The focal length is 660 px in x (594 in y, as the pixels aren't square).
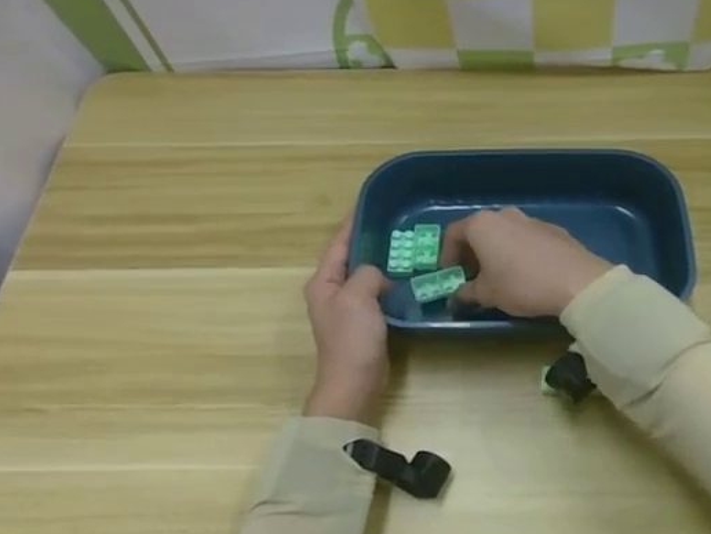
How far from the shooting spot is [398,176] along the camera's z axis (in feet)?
1.682

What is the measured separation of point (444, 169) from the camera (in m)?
0.513

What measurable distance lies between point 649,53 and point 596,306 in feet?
1.161

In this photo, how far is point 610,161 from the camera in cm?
47.5

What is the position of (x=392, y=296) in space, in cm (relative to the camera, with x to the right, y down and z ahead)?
(2.8, 2.5, 52.3)

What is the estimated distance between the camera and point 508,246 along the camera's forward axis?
408 mm

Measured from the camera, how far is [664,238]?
471 millimetres

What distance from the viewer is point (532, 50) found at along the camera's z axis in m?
0.589

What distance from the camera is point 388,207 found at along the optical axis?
0.523 m

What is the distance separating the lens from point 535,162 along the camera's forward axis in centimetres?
49.2

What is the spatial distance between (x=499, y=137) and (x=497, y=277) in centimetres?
22.5

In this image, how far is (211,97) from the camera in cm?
69.0

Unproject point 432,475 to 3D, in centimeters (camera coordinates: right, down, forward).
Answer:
(5.0, 15.1, 44.1)

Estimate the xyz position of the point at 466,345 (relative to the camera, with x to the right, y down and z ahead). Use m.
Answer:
(0.084, 0.067, 0.506)
